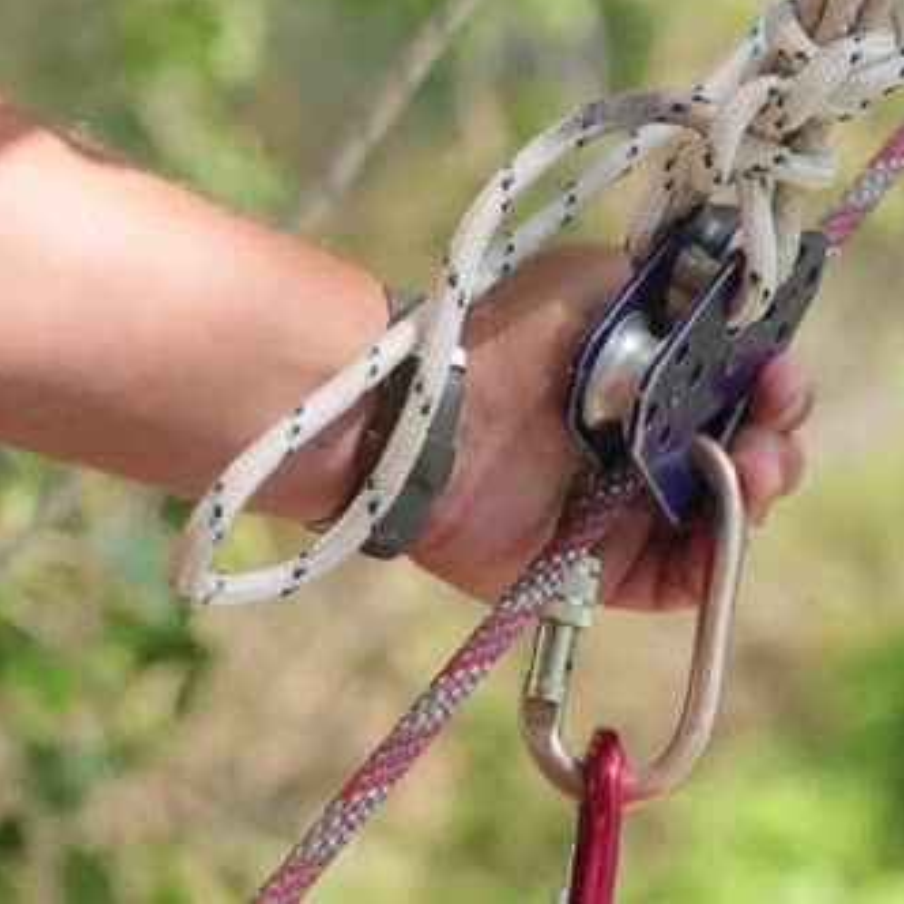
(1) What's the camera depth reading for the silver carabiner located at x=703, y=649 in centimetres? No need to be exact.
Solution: 98
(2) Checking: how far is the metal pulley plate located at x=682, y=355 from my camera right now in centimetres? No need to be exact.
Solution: 98
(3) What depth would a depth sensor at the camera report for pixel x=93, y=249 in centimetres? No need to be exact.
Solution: 92
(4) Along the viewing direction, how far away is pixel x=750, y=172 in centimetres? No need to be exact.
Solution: 96
